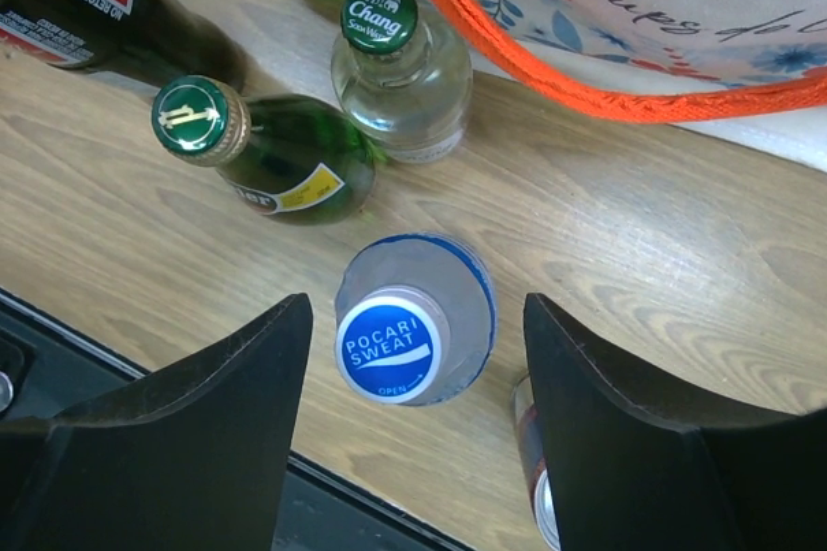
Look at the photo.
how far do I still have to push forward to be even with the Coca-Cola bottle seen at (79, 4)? Around 124 mm to go.
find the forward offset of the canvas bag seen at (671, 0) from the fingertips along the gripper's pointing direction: Close to 78 mm.
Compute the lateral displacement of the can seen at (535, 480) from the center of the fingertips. Around 47 mm right.
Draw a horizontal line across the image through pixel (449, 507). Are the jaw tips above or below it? The jaw tips appear above pixel (449, 507) in the image.
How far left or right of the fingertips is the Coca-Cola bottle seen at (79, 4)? Something like 133 mm left.
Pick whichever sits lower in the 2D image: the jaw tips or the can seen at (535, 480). In the 2D image, the can seen at (535, 480) appears lower than the jaw tips.
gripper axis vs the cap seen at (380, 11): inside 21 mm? No
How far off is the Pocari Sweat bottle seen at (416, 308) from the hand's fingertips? I estimate 5 mm.
